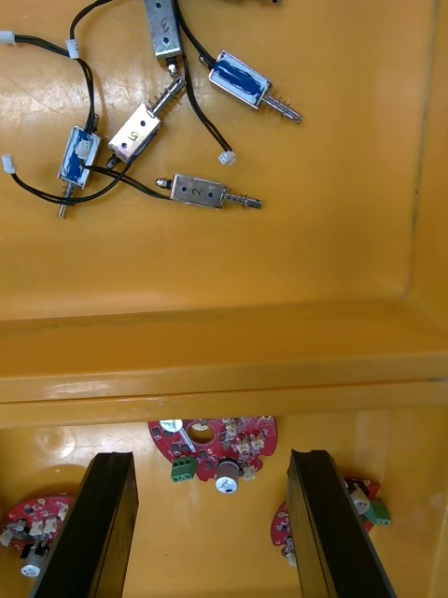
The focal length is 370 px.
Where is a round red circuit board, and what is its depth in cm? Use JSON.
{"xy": [233, 439], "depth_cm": 25.1}
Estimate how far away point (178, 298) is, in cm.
23.7
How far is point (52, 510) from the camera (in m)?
0.27
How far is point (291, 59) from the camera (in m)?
0.20
